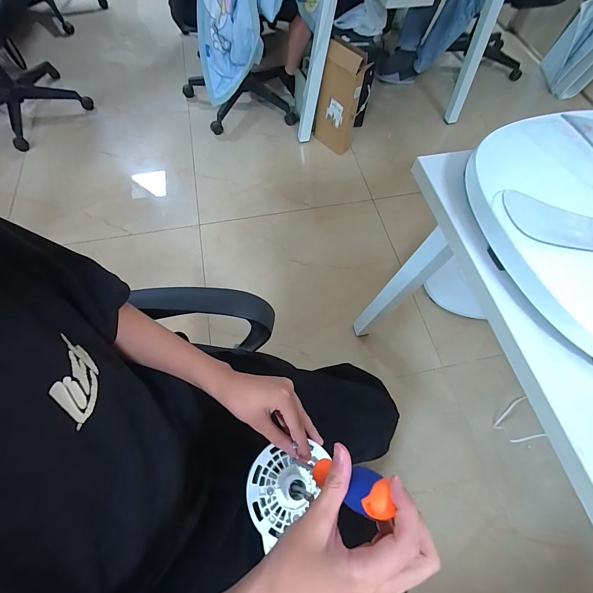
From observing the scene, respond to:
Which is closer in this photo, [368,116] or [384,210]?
[384,210]

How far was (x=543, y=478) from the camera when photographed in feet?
2.81

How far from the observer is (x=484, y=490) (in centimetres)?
87.9

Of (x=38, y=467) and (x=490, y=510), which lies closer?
(x=38, y=467)

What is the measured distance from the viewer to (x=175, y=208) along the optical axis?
4.294 feet

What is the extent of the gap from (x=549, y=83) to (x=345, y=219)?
1.39 m

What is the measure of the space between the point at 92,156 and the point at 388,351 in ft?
5.22

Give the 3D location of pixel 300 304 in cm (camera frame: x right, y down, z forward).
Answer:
(1.4, 3.1, 115.3)

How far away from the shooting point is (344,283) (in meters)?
1.17

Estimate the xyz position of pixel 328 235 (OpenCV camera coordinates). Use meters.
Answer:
(0.138, -0.262, 1.281)

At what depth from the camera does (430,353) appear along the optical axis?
107.5 cm

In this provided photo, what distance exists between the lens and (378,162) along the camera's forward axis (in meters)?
1.65

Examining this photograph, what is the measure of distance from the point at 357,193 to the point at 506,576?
138.7 centimetres

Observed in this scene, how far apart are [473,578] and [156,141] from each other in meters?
2.09

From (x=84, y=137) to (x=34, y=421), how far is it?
1.72 m

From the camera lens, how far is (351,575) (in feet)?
0.69

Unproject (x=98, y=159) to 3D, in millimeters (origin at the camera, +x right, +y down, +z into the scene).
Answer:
(-936, -647, 1417)

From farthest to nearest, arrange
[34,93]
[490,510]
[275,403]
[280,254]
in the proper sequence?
[34,93] → [280,254] → [490,510] → [275,403]

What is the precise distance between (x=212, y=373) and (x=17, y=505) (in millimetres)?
212

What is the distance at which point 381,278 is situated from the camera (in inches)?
44.90

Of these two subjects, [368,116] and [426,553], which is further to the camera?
[368,116]

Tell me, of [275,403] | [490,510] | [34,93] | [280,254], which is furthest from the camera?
[34,93]

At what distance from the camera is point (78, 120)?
148.1 centimetres
